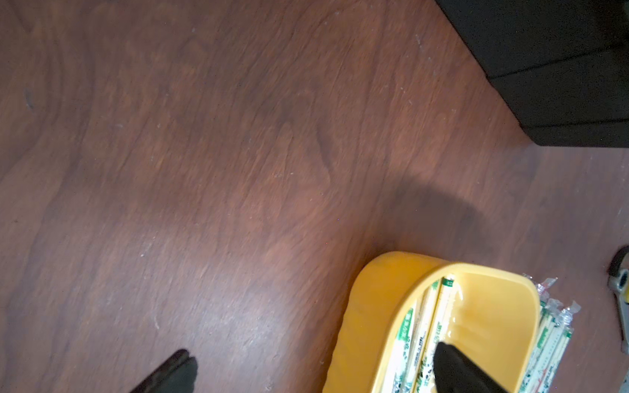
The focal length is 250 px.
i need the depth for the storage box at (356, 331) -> 17.3 centimeters.
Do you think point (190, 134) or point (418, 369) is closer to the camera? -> Point (190, 134).
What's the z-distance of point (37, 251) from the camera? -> 12.6 centimeters.
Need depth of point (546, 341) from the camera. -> 33.0 centimeters.
